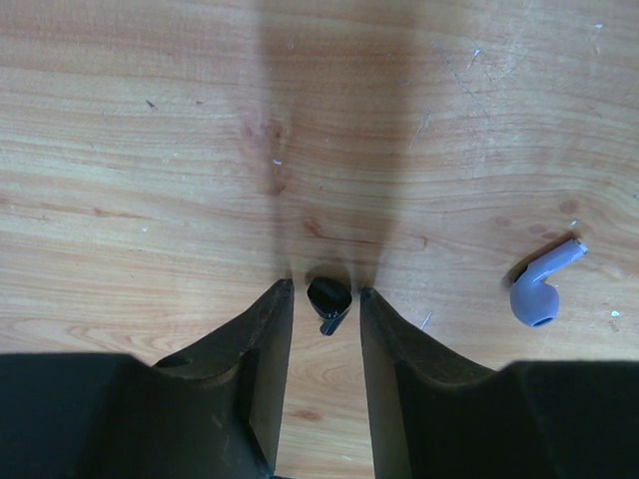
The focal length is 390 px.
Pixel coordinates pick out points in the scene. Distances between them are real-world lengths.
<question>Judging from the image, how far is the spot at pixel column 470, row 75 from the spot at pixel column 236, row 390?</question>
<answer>About 3.4 inches.</answer>
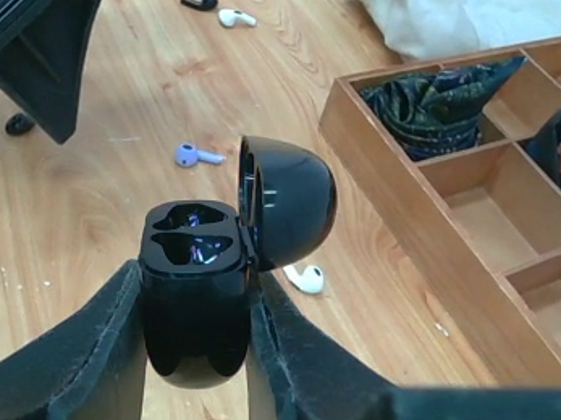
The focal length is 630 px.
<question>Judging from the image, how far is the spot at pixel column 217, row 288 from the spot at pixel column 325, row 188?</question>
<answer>About 1.1 inches.</answer>
